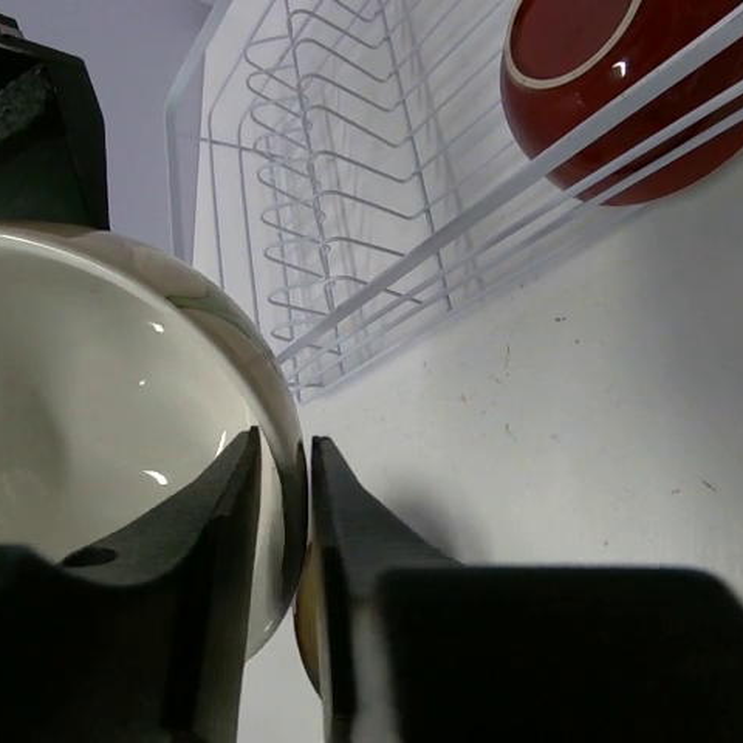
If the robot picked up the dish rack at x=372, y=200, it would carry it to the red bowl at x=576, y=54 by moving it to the right in the frame.
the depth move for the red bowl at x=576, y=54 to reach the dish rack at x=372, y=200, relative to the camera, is farther
